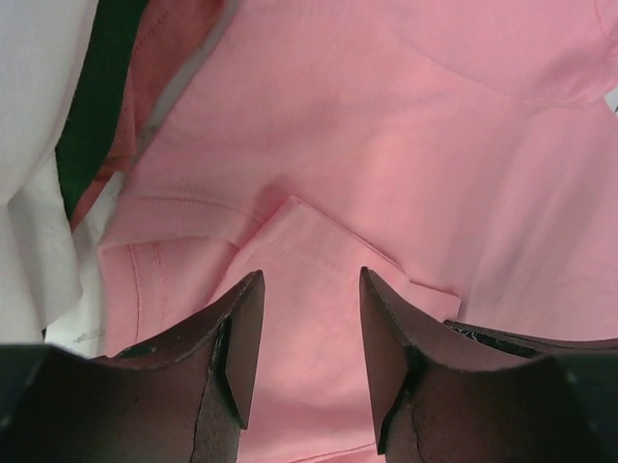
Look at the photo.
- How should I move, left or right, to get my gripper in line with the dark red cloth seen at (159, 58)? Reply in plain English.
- To grasp the dark red cloth seen at (159, 58), the jaws have to slide left.
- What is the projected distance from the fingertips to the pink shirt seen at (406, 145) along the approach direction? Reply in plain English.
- For the fingertips to be even with the pink shirt seen at (406, 145), the arm must advance 0.081 m.
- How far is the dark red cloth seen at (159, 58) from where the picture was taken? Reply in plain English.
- The distance between the lens and the dark red cloth seen at (159, 58) is 0.132 m.
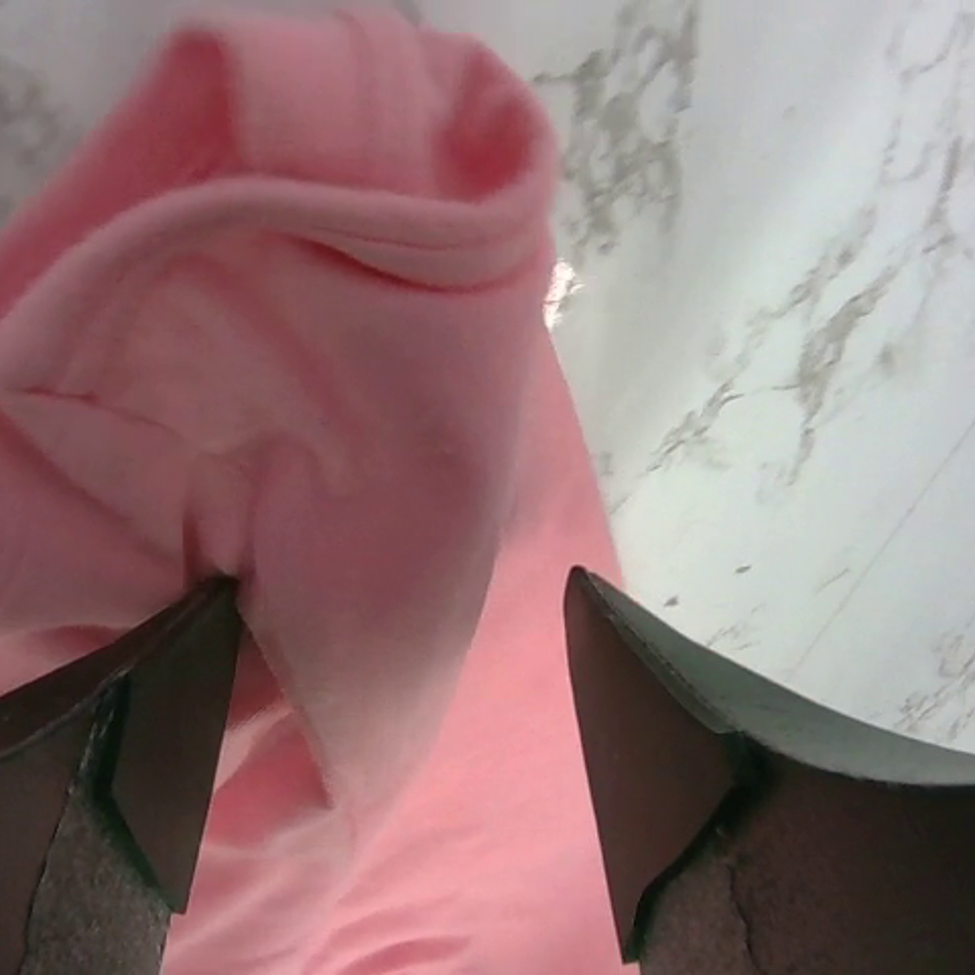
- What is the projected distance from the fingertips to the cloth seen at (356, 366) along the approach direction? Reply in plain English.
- For the fingertips to be even with the cloth seen at (356, 366), the arm must advance 0.014 m.
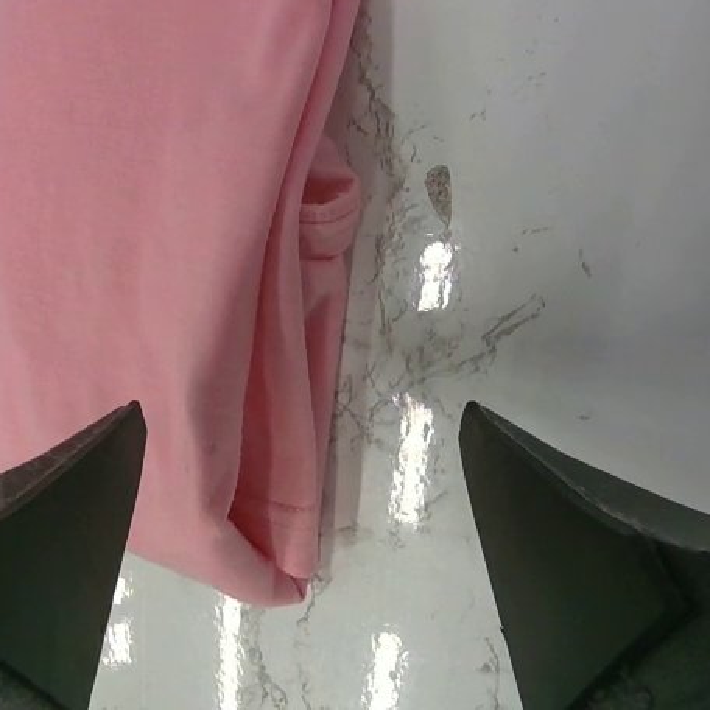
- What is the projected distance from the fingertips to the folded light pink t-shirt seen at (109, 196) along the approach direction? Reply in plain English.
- For the fingertips to be even with the folded light pink t-shirt seen at (109, 196), the arm must advance 0.071 m.
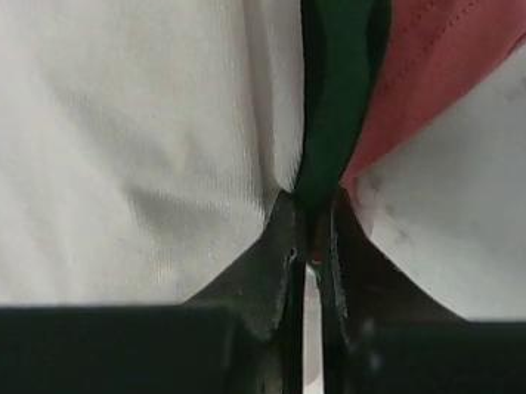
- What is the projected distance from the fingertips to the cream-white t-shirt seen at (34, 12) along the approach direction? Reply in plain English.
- For the fingertips to be even with the cream-white t-shirt seen at (34, 12), the arm must advance 0.065 m.
